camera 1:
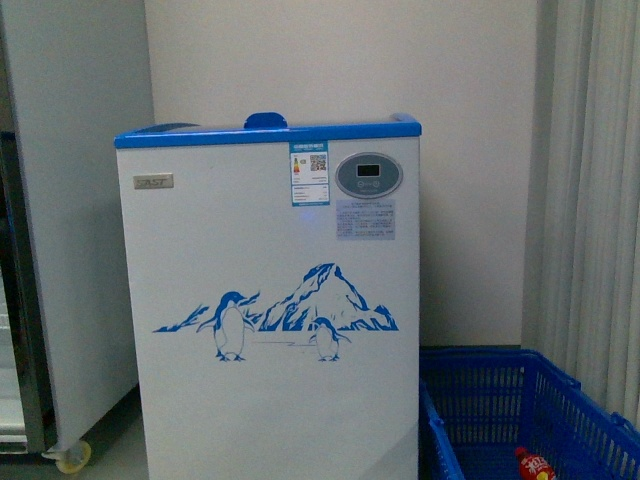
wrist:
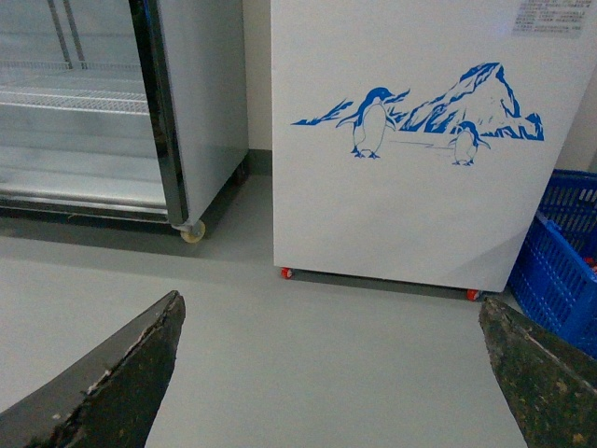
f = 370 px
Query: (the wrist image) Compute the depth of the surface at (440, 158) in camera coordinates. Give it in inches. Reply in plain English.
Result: From where the picture was taken, the surface at (440, 158) is about 26.8 inches away.
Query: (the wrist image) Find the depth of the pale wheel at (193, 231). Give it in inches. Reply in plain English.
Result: Looking through the camera, the pale wheel at (193, 231) is about 39.1 inches away.
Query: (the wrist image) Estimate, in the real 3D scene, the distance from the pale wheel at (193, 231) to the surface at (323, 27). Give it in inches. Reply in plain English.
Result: The pale wheel at (193, 231) and the surface at (323, 27) sit about 23.7 inches from each other.
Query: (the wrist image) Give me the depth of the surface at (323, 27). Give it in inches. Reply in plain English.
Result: The surface at (323, 27) appears at a camera distance of 24.2 inches.
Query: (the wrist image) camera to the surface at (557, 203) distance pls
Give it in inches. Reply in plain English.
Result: The picture puts the surface at (557, 203) at a depth of 36.0 inches.
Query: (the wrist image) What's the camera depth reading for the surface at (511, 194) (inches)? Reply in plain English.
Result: The surface at (511, 194) is at a depth of 27.6 inches.
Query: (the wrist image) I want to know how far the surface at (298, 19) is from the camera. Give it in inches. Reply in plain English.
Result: Relative to the camera, the surface at (298, 19) sits at a depth of 24.3 inches.
